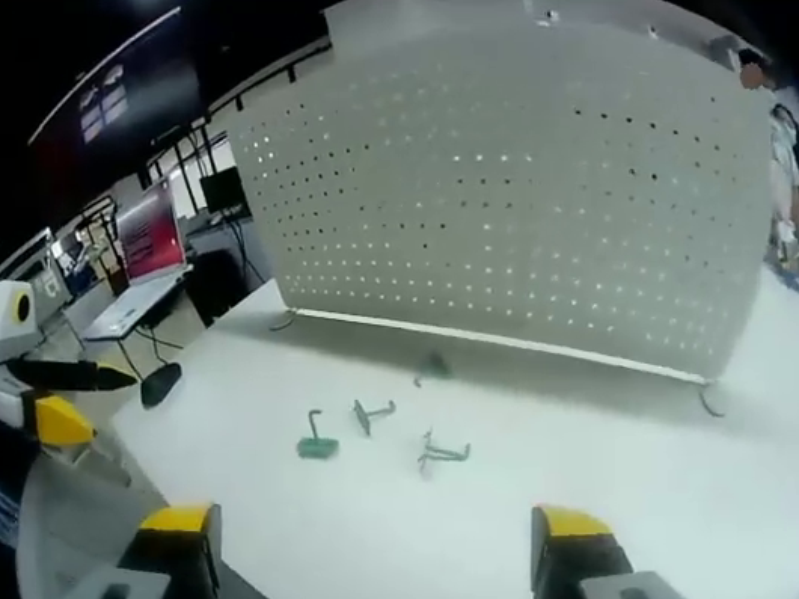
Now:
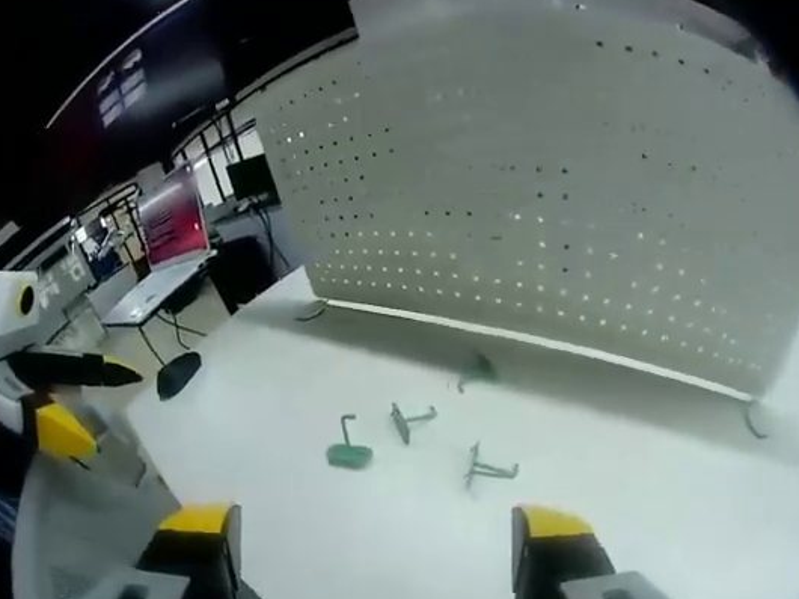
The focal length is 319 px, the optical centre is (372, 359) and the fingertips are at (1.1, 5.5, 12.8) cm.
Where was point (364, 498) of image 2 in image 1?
[330, 486]
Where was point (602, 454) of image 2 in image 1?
[554, 438]
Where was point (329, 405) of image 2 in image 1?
[299, 405]
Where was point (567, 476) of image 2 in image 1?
[519, 457]
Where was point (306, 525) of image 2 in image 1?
[280, 512]
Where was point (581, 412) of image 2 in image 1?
[534, 401]
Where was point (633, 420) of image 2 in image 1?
[586, 406]
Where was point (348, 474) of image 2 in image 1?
[317, 464]
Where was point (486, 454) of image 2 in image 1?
[438, 440]
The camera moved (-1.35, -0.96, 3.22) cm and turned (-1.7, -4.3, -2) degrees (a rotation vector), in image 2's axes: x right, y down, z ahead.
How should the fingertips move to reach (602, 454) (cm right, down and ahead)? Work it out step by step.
Same point in image 1: (554, 438)
Lens distortion: too large to triangulate
Depth ~ 22.0 cm
Right of the camera ~ 20.4 cm
Down from the camera ~ 8.5 cm
From the fingertips = (right, down, depth) - fingertips = (20.4, 8.5, 22.0) - (1.1, 5.5, 12.8) = (19.3, 3.0, 9.2) cm
Would closing now pinch that exact spot? no
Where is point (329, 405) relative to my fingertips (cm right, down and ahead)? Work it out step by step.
Same point in image 1: (299, 405)
Lens distortion: small
Without the rotation = (299, 405) rotated by (1.7, 4.3, 2) degrees = (323, 393)
Parallax in y = 393 - 405 = -12 px
Pixels from centre = 393 - 359 = 34 px
Depth = (focal length * move down - pixels from centre * move ahead) / parallax = (319 * (-0.96) - 34 * 3.22) / (-12) = (-306.24 - 109.48) / (-12) = -415.72 / (-12) = 34.6 cm
Right of the camera = (x - centre x) * depth / focal length = (329 - 372) * 34.6 / 319 = -4.7 cm
Down from the camera = (y - centre y) * depth / focal length = (405 - 359) * 34.6 / 319 = 5.0 cm
From the fingertips = (right, down, depth) - fingertips = (-4.7, 5.0, 34.6) - (1.1, 5.5, 12.8) = (-5.8, -0.5, 21.8) cm
Would closing now pinch that exact spot? no
